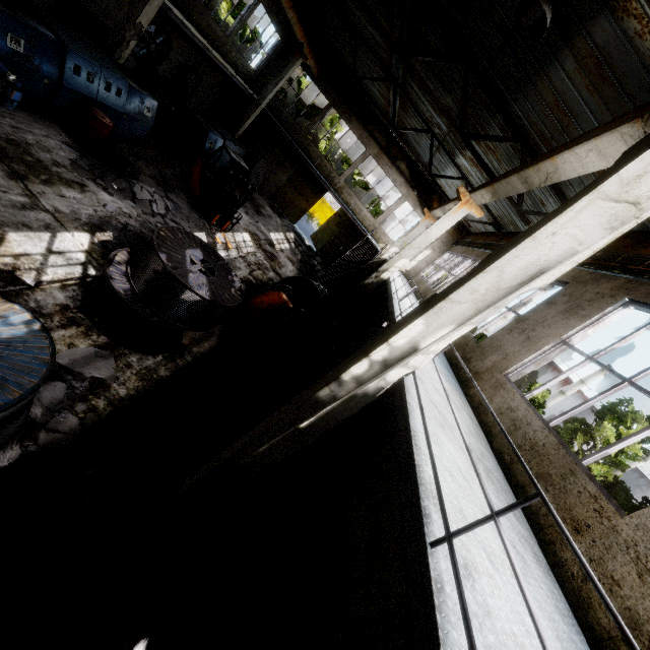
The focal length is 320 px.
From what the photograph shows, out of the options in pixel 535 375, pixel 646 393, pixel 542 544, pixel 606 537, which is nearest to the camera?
pixel 606 537

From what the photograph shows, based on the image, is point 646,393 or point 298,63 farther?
point 298,63

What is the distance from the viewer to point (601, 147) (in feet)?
14.5

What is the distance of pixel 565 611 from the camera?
3000 millimetres

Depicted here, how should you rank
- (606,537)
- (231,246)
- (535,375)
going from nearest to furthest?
1. (606,537)
2. (231,246)
3. (535,375)

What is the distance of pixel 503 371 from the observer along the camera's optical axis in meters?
7.08

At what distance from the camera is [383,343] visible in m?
3.46

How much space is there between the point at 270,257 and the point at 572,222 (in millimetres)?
14453

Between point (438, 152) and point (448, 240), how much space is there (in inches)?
302

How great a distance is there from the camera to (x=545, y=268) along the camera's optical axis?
9.82 ft

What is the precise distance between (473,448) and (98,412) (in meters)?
5.57

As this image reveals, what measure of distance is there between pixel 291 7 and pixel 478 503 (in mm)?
21362

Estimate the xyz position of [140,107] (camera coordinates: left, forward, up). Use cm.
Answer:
(627, 1105, 741)

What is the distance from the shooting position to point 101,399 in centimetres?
517

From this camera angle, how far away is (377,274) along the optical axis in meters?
12.1

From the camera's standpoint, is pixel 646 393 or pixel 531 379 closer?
pixel 646 393

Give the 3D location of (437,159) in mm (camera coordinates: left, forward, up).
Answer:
(-6345, 18375, 9331)

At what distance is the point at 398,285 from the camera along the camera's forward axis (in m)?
13.4

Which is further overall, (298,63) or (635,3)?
(298,63)

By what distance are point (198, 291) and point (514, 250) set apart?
4976 millimetres

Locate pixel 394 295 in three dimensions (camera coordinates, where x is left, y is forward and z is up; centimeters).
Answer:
(-204, 952, 88)

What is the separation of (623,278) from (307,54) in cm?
2116

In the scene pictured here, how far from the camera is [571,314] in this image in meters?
7.02
